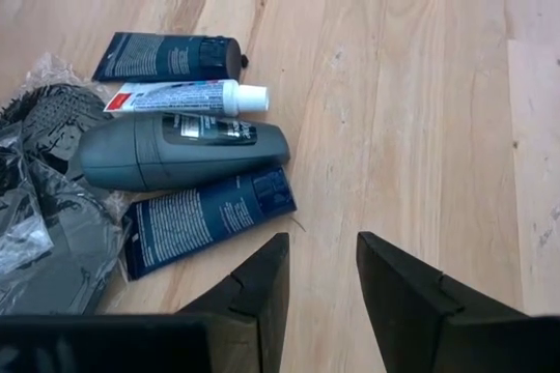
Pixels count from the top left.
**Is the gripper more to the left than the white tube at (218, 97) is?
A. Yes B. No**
B.

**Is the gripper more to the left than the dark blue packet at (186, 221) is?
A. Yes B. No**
B.

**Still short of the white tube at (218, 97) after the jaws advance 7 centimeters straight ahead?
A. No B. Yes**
B.

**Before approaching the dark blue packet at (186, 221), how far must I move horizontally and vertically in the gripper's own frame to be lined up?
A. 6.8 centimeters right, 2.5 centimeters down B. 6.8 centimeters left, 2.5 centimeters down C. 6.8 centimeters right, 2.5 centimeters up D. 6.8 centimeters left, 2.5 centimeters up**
B.

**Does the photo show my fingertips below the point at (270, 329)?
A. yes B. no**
B.

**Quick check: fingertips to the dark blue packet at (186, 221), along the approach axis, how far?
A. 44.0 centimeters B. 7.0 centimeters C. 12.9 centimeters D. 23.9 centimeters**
B.

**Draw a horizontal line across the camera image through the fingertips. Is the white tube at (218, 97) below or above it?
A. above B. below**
A.

